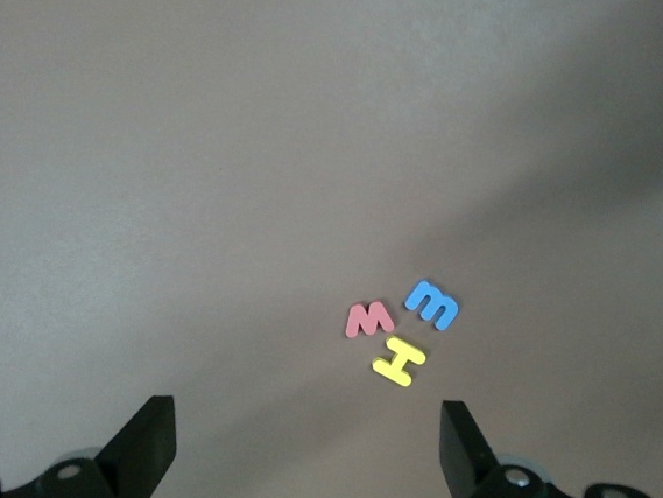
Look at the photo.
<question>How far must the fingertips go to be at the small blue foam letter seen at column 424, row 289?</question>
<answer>18.3 centimeters in a straight line.</answer>
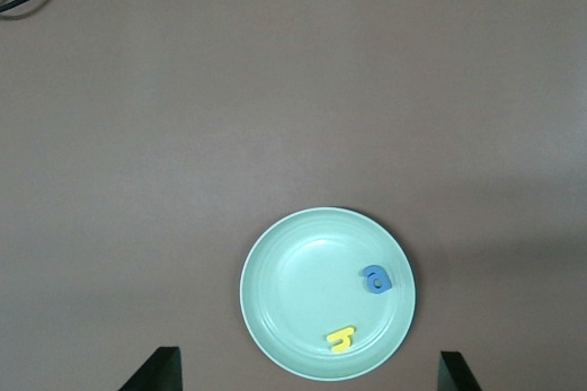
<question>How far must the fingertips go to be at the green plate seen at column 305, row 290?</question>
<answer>35.7 centimeters in a straight line.</answer>
